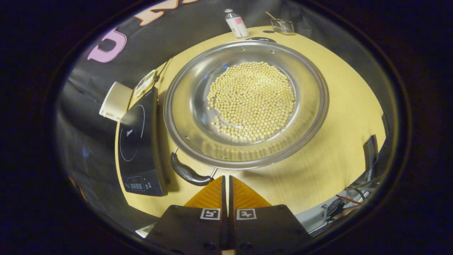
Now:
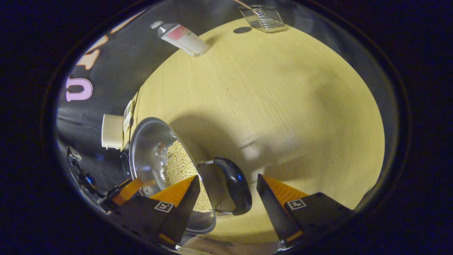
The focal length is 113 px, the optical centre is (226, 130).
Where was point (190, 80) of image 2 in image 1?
hidden
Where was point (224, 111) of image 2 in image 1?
hidden
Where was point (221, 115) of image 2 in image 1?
hidden
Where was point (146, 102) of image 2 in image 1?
[181, 64]
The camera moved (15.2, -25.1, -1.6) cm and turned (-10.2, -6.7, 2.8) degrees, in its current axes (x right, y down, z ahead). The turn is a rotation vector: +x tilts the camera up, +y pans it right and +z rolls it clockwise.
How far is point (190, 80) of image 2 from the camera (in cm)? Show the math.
In image 1: hidden, so can't triangulate
Depth ≈ 25.0 cm
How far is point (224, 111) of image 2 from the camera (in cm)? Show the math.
In image 1: hidden, so can't triangulate
Depth ≈ 19.6 cm
